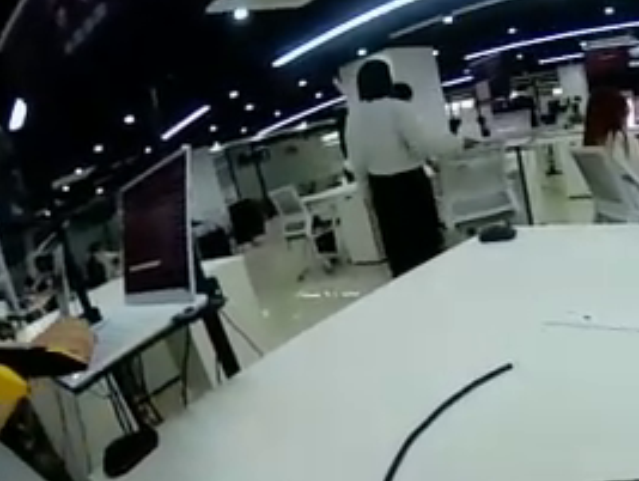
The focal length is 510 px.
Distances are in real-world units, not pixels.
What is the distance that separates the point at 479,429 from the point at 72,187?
19.632 ft

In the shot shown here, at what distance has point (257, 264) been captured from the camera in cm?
550.5

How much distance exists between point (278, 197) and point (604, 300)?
4.319 metres

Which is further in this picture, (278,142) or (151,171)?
(278,142)

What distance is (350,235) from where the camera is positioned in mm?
4614

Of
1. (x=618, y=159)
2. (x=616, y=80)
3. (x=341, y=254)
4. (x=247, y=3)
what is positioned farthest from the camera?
(x=341, y=254)

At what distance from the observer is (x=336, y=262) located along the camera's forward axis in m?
4.877

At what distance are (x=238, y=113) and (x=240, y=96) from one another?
206 mm

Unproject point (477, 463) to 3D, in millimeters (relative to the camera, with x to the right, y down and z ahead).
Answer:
(139, 202, 409)

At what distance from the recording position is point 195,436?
0.674 metres

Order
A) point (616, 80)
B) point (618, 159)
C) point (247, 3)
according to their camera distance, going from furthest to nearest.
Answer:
point (247, 3) → point (616, 80) → point (618, 159)

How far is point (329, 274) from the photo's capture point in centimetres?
469.4

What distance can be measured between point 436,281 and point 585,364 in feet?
1.696

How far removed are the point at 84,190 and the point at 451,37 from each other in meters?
4.762

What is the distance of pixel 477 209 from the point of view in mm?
3002

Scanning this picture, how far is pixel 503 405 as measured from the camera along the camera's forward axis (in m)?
0.487

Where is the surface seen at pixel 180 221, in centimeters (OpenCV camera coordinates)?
(-22.9, -4.0, 81.3)

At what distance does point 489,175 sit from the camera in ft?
9.842

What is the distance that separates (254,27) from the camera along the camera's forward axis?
4.770 metres

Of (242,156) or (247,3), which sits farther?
(242,156)

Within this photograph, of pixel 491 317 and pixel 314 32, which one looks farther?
pixel 314 32

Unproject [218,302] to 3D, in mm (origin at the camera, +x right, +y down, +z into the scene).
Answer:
(-167, 93, 820)

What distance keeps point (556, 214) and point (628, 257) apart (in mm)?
3959
